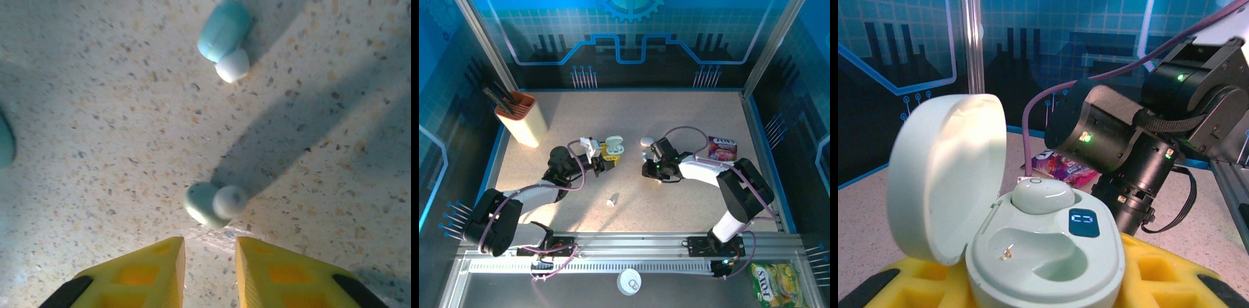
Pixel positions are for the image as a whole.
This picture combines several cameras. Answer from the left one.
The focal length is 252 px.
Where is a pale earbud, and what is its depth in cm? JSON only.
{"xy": [215, 204], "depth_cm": 9.9}
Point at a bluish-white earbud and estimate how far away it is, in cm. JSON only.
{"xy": [224, 39], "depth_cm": 8.5}
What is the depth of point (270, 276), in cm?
6.6
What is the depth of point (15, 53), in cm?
16.1
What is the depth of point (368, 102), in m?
0.080
